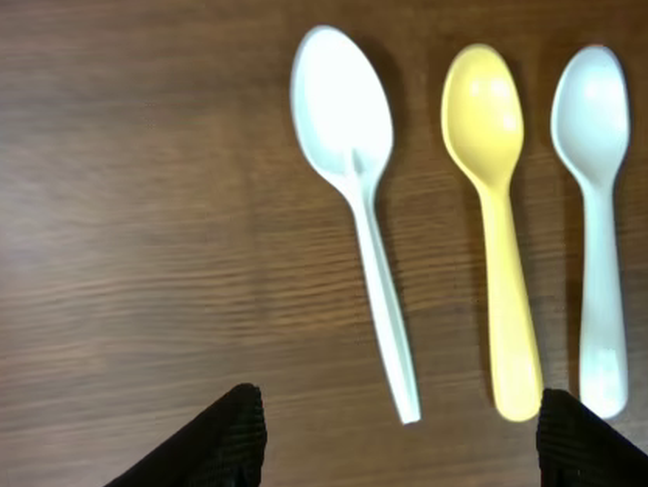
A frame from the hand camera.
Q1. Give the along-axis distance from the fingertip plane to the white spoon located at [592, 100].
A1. about 13.9 centimeters

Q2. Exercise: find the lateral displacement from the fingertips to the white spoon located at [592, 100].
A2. right by 7.9 centimeters

